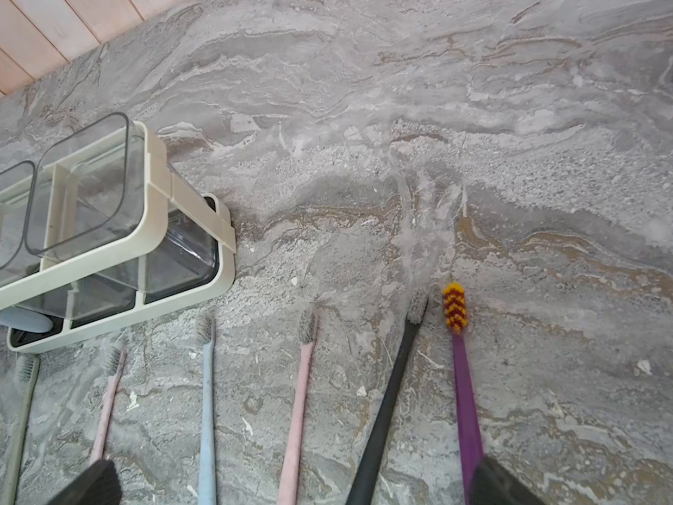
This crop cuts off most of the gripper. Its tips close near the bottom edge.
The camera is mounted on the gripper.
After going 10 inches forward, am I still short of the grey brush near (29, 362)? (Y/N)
N
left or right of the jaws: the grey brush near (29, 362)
left
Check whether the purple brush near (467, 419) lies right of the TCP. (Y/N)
Y
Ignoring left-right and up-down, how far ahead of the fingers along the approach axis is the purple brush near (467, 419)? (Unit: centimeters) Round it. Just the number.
8
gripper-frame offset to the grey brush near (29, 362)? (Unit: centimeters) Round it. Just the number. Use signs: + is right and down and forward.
[-25, 13, 20]
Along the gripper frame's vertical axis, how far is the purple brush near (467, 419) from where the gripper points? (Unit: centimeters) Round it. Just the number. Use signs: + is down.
7
